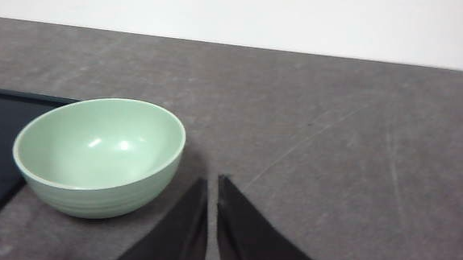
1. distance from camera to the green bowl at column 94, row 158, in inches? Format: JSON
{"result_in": 14.3}
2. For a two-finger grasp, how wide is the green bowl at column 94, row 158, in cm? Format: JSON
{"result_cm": 12.3}
